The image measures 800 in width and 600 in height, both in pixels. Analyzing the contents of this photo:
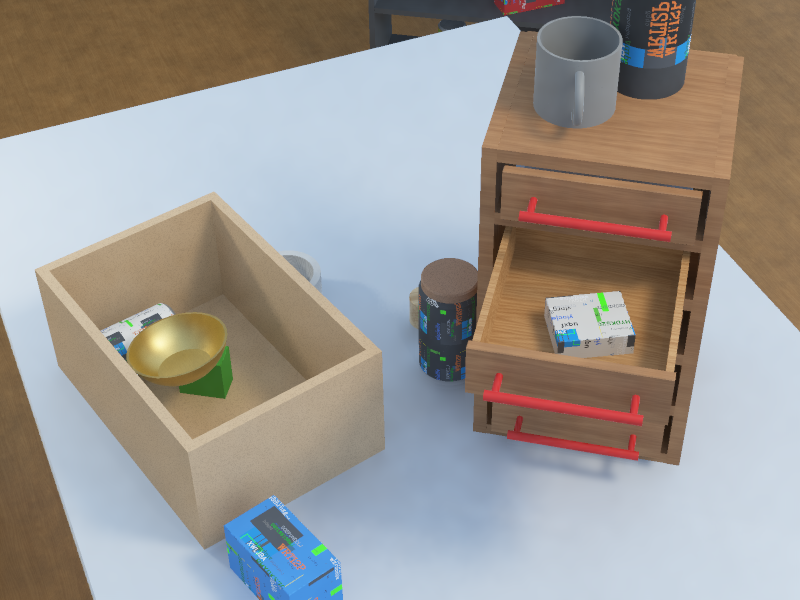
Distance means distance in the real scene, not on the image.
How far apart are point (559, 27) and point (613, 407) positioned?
41.6 cm

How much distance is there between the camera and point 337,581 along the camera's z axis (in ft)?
5.157

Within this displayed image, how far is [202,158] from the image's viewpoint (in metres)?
2.230

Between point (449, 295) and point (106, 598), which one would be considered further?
point (449, 295)

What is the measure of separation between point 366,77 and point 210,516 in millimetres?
989

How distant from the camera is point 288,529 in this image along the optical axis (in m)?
1.588

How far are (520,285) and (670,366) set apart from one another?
0.760 ft

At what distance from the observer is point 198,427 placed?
1.805 metres

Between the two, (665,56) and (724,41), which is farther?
(724,41)

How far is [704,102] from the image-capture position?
155.7 centimetres

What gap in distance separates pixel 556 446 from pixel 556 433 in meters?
0.039

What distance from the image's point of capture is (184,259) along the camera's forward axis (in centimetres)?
190.9

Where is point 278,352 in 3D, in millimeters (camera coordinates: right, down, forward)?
(-162, 70, 1904)

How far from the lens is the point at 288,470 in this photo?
66.17 inches

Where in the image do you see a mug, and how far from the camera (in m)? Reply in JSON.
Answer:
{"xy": [577, 81], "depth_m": 1.463}

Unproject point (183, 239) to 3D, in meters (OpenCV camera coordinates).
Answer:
(-0.286, -0.080, 1.888)

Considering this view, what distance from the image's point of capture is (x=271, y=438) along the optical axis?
162.7 centimetres

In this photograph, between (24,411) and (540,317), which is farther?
(24,411)

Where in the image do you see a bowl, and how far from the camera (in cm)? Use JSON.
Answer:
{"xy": [178, 348], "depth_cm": 181.5}
